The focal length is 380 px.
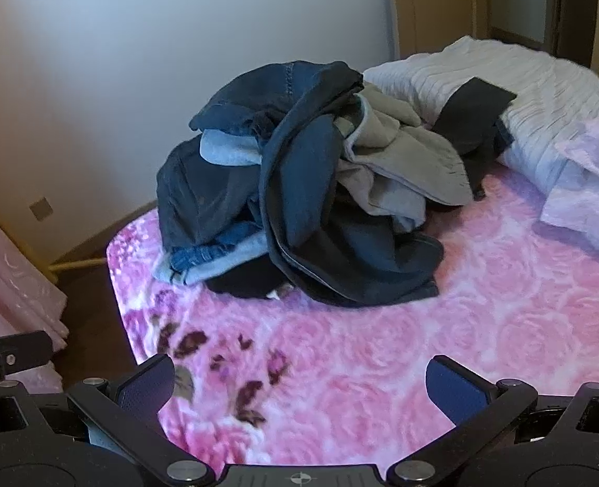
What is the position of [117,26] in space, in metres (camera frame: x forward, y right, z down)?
(1.271, -0.728, -0.889)

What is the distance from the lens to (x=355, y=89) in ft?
1.994

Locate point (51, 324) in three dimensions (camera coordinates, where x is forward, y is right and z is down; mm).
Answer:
(1251, -954, 295)

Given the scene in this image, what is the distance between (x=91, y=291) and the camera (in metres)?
1.558

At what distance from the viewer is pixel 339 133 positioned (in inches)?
20.64

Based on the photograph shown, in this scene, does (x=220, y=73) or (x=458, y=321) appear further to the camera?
(x=220, y=73)

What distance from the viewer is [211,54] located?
1548mm

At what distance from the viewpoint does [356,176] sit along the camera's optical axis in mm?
563

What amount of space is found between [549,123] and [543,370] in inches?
20.50

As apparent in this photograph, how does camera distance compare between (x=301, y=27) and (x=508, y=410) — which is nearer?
(x=508, y=410)

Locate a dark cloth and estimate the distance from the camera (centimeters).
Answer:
(473,114), 75.3 centimeters

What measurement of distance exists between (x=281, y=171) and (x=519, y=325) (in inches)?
17.54

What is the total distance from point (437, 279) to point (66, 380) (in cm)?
134.8

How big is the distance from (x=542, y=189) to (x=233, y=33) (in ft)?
4.648

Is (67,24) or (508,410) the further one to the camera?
(67,24)

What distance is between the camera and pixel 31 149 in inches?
52.76

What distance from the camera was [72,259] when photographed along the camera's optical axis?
1.695 meters

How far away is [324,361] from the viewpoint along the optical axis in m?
0.570
